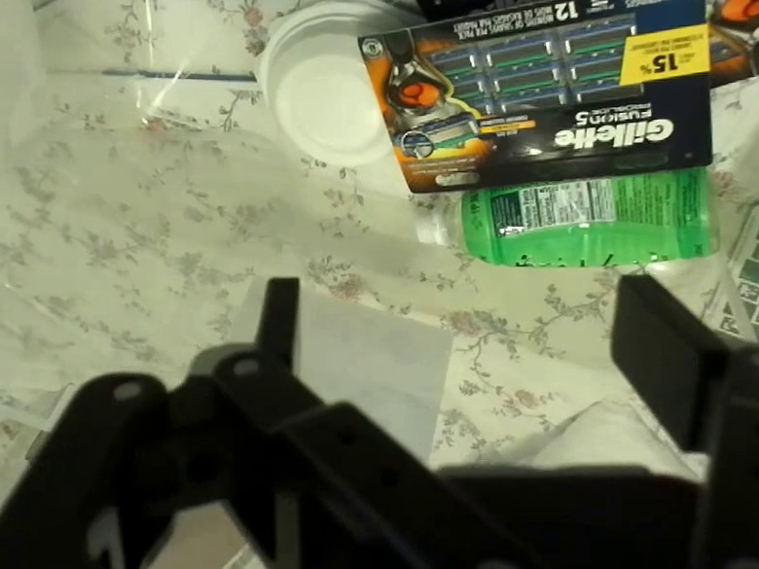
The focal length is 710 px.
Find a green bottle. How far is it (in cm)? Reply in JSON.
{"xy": [589, 220], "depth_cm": 47.9}
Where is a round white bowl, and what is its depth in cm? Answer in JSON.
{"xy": [327, 92], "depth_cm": 50.2}
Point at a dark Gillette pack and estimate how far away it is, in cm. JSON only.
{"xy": [540, 103], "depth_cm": 44.4}
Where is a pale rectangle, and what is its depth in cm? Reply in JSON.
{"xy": [376, 374], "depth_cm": 53.0}
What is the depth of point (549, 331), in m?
0.634
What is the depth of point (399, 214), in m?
0.598
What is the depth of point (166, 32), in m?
0.550
